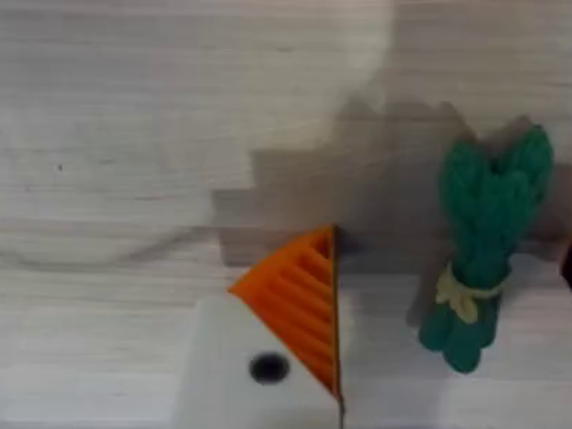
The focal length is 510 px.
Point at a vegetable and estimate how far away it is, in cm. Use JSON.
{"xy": [484, 246], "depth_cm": 17.0}
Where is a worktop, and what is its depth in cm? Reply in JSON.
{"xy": [93, 127], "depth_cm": 16.4}
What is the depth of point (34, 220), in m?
0.18
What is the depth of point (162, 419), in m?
0.25
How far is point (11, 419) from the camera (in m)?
0.25
